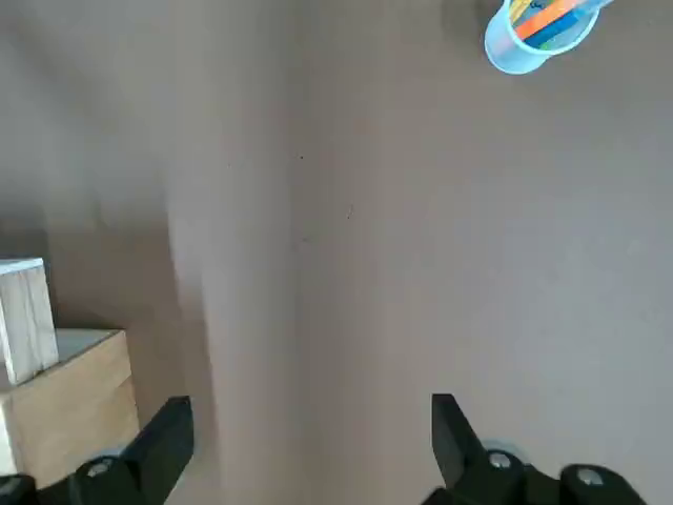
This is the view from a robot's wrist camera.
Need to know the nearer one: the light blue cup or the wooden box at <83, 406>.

the light blue cup

